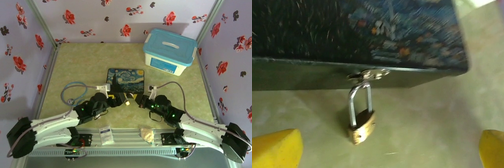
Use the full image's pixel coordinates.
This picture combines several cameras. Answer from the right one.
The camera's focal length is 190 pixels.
Should the TCP slide left or right to align with the starry-night tin at (353, 13)?
left

Does pointing the jaws straight at the starry-night tin at (353, 13) require an upward or a downward shift in the gripper camera image?
up

How far is the starry-night tin at (353, 13) in front of your fingers, counting only the gripper's forward direction (mm)? No need to be exact. Number only.
65

